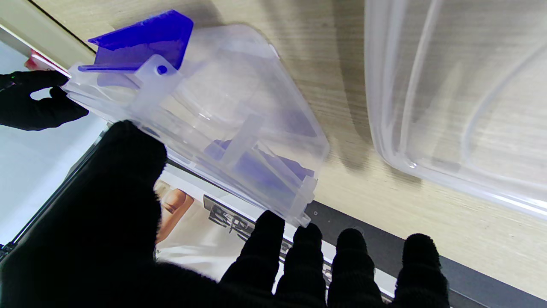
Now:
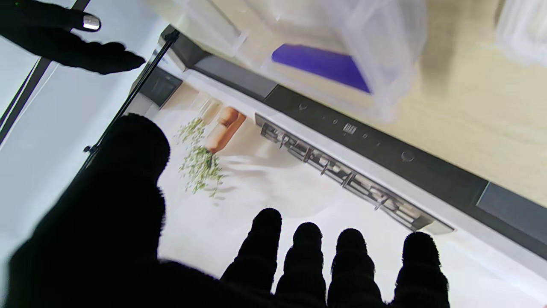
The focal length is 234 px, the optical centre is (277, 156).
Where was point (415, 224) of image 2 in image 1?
hidden
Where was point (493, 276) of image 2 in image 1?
out of view
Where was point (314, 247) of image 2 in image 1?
on the gripper
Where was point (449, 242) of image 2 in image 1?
out of view
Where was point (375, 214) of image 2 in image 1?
hidden
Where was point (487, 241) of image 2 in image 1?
out of view
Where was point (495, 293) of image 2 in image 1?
out of view
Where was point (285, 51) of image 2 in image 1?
[216, 147]
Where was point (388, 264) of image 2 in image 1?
out of view
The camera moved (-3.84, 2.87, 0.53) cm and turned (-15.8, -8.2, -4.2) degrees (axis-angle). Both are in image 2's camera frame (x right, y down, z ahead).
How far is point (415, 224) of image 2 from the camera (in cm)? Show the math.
Same point in image 1: hidden, so can't triangulate
Estimated depth: about 39.1 cm
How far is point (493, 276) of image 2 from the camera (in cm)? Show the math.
Same point in image 1: out of view, so can't triangulate
Estimated depth: about 34.0 cm
